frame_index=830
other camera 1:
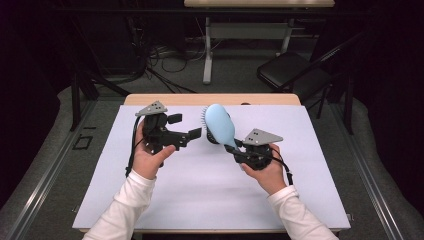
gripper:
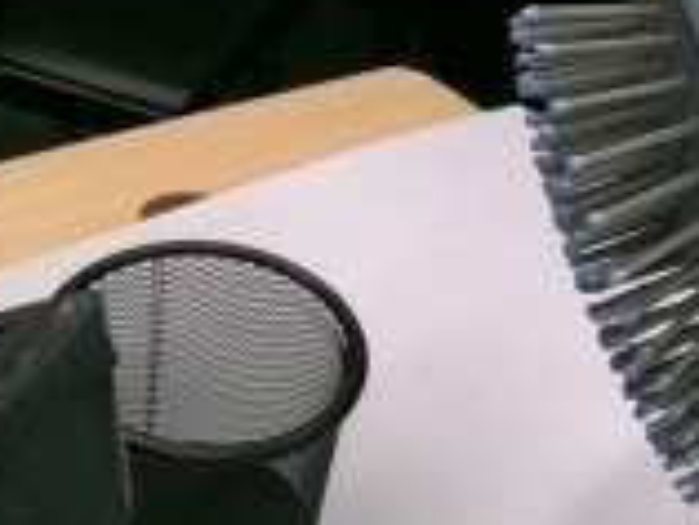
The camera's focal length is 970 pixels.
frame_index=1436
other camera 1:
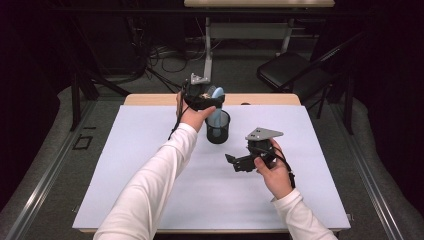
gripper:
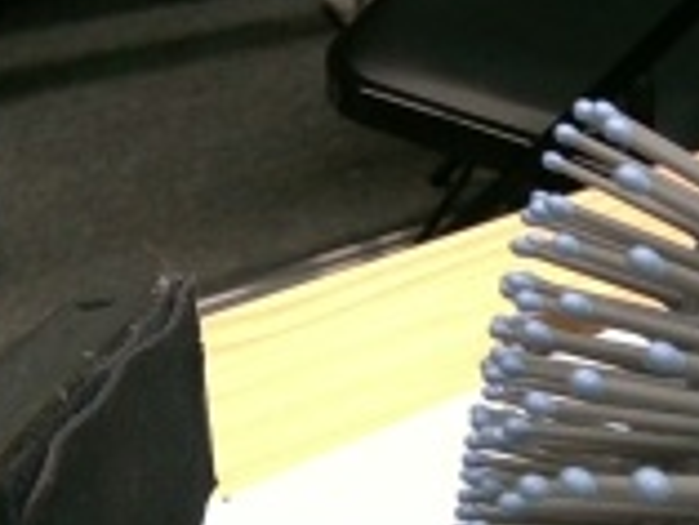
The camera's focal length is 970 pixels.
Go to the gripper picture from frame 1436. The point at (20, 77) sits 1702 mm from the camera.
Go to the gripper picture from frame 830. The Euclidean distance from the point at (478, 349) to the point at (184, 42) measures 744 mm.
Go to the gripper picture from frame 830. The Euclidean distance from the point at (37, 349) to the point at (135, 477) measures 190 mm.
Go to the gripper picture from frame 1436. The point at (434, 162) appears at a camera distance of 1537 mm.
